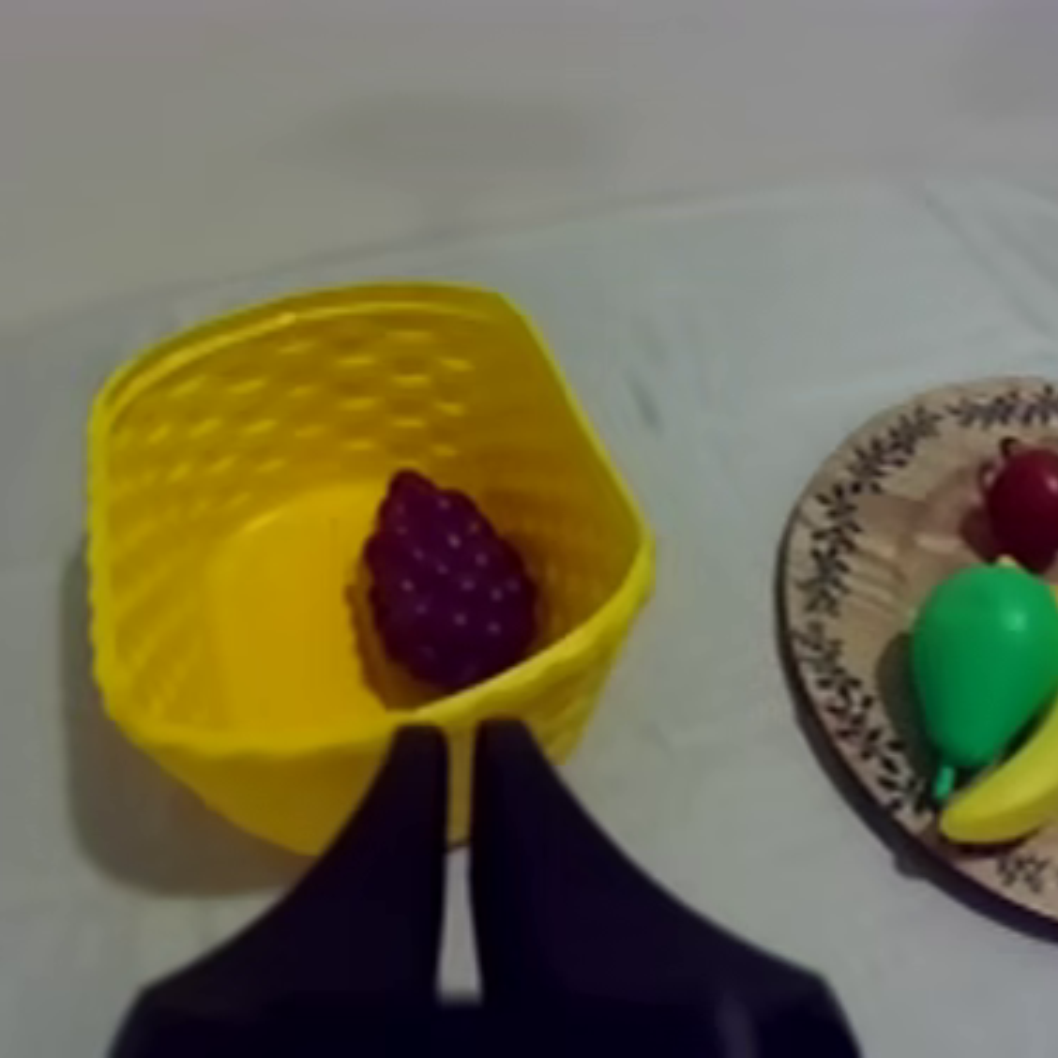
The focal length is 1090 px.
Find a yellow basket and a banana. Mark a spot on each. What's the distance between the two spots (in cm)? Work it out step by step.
Yellow basket: at (150, 451), depth ≈ 47.4 cm
Banana: at (1048, 766), depth ≈ 35.5 cm
Offset in the image plane ≈ 37.7 cm
Depth offset = 47.4 - 35.5 = 11.9 cm
Distance = √(offset in the image plane² + depth offset²) = √(37.7² + 11.9²) = 39.5 cm
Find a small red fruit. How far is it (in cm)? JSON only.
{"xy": [1034, 502], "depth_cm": 44.2}
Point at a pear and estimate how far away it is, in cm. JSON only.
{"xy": [980, 654], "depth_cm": 37.5}
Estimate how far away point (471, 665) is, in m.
0.43
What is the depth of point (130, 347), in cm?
65.3
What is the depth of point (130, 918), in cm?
39.8
